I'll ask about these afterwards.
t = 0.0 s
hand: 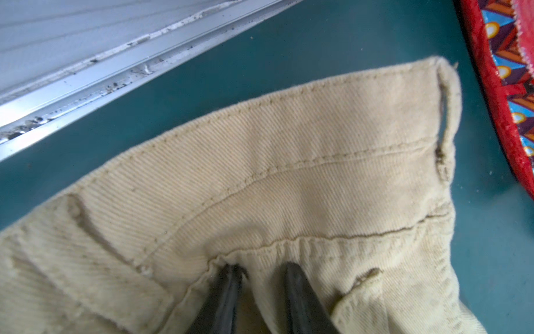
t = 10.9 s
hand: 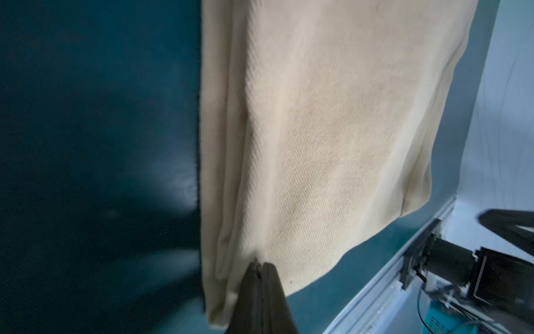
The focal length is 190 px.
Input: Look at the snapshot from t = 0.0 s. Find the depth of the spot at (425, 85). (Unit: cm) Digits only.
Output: 9.1
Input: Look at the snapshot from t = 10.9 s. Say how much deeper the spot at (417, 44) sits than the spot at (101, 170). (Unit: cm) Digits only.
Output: 7.3
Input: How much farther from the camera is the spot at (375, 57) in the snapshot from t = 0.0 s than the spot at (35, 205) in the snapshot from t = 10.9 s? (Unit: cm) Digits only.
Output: 7.0
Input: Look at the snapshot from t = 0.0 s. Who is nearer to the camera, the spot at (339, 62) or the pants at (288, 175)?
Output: pants at (288, 175)
